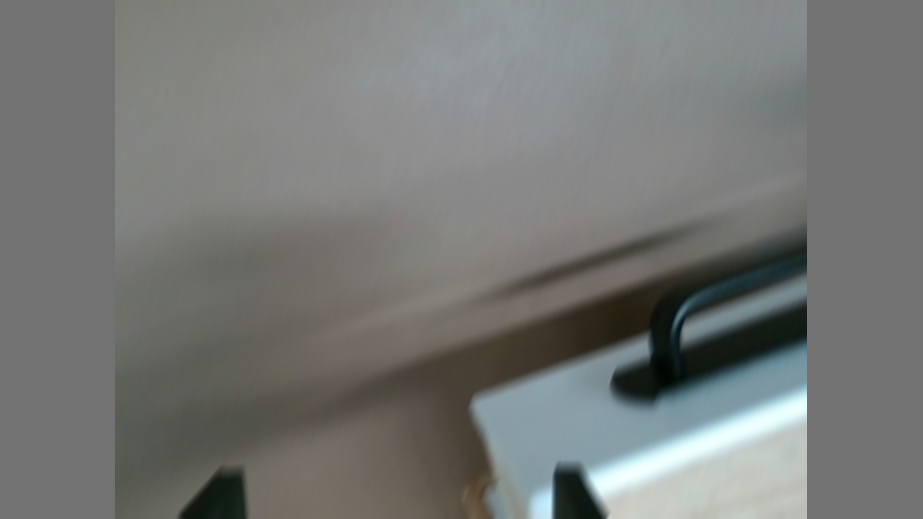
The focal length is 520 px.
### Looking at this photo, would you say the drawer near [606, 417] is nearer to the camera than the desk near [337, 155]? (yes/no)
Yes

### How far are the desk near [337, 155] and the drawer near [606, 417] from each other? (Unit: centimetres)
About 20.7 centimetres

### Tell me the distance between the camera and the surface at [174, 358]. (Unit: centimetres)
About 30.8 centimetres

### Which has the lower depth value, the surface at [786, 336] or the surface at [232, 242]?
The surface at [786, 336]

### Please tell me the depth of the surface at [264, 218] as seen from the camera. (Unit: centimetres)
About 30.5 centimetres

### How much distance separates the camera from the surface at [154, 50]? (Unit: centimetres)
About 27.4 centimetres

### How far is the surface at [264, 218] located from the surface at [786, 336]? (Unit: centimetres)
About 27.4 centimetres

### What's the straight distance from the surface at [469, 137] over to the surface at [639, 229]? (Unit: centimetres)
About 13.8 centimetres

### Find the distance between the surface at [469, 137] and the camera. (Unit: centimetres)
About 32.7 centimetres

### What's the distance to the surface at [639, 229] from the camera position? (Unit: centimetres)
About 37.0 centimetres

